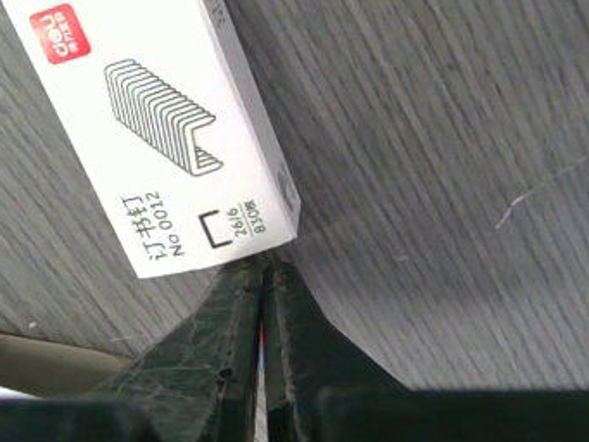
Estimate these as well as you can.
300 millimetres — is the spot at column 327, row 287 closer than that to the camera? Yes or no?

Yes.

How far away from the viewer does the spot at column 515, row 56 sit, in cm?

12.5 centimetres.

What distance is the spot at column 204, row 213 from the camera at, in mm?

127 millimetres.

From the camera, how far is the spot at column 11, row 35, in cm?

13.3 centimetres.

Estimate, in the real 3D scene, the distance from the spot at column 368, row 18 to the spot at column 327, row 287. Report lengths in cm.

5.6 centimetres.

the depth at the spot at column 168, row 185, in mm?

124 millimetres.

